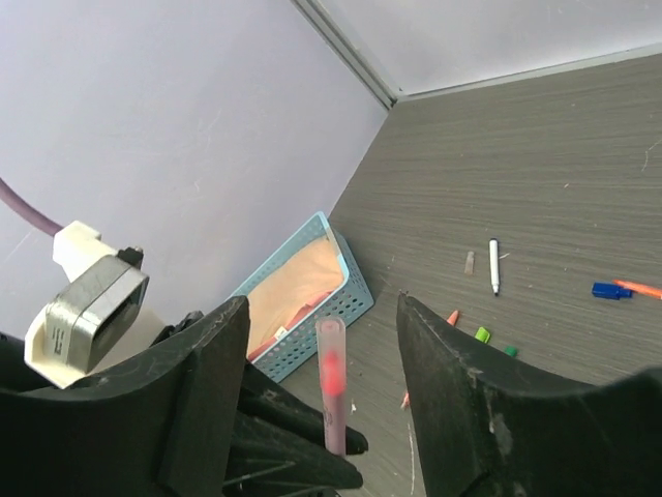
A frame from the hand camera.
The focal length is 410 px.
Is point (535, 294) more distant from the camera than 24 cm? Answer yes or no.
Yes.

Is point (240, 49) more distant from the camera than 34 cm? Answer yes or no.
Yes.

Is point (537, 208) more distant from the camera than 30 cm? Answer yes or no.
Yes.

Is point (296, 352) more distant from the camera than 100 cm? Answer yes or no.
No.

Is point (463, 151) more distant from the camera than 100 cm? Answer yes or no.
No.

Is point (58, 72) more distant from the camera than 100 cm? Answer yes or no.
No.

